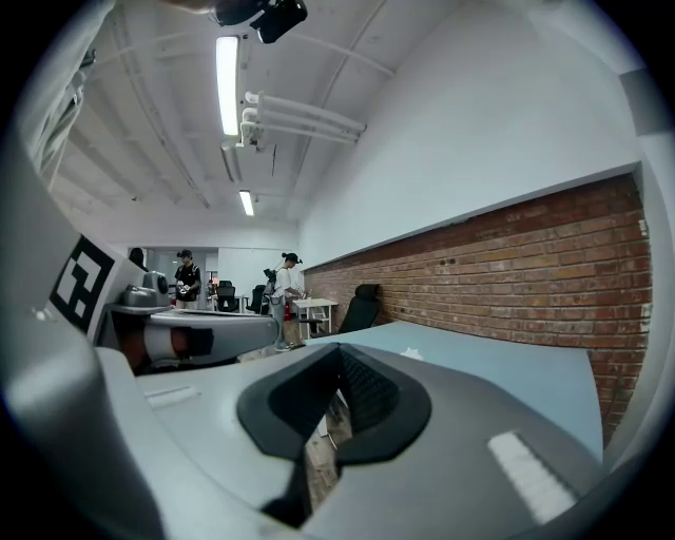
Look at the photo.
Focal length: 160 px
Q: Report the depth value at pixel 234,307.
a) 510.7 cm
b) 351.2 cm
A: b
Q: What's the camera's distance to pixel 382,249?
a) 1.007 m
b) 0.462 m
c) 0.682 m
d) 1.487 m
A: d
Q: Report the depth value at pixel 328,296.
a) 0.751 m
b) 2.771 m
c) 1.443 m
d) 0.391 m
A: b
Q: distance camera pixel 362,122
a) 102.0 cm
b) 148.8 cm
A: b
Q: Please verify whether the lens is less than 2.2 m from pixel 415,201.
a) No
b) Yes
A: b
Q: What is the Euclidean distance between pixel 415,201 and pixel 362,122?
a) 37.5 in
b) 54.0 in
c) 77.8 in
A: b
